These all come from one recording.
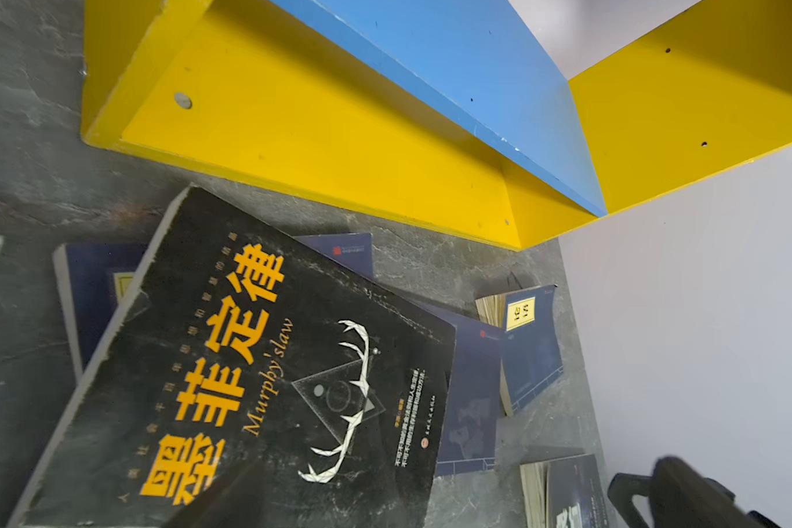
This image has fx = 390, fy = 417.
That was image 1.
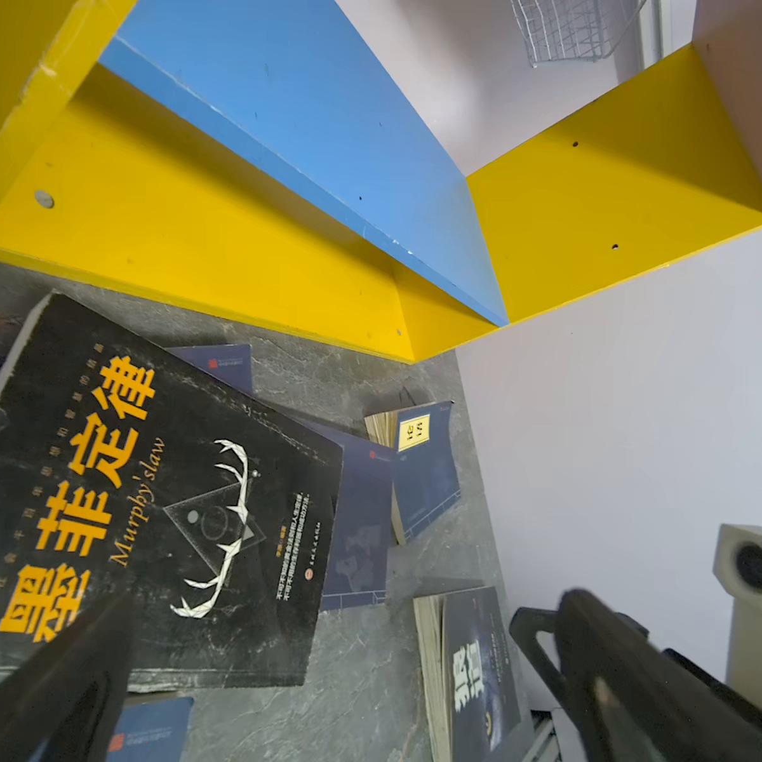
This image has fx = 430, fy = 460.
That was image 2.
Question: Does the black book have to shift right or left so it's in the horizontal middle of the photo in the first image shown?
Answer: right

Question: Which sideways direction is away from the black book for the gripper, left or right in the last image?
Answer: right

